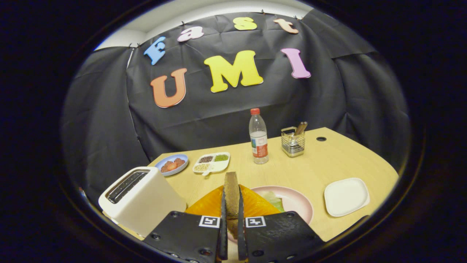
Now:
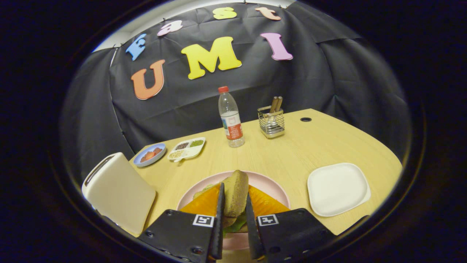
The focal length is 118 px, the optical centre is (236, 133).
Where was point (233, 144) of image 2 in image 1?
[258, 161]
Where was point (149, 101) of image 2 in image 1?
[169, 110]
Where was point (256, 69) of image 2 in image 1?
[277, 87]
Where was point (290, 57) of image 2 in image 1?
[308, 75]
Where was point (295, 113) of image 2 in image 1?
[311, 131]
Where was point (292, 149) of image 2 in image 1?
[311, 167]
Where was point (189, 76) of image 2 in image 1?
[212, 89]
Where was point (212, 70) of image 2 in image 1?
[235, 85]
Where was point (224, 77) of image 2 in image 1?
[246, 93]
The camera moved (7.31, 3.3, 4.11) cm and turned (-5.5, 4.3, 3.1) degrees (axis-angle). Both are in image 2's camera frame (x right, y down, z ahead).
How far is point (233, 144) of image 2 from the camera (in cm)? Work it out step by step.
In image 1: (258, 161)
Lens distortion: too large to triangulate
Depth by eye: about 43.4 cm
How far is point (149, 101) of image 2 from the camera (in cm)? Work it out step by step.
In image 1: (169, 110)
Lens distortion: too large to triangulate
Depth by eye: about 64.0 cm
